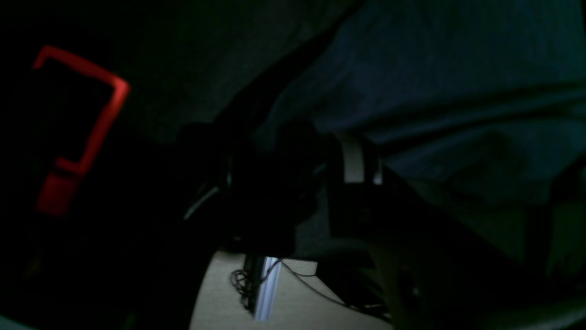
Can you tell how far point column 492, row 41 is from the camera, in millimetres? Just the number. 187
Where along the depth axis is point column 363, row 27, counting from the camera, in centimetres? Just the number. 14.5
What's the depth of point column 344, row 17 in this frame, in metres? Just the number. 0.138
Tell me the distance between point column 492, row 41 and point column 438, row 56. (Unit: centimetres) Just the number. 5.5
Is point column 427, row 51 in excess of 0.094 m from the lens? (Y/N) Y
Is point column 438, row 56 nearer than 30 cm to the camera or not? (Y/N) Y
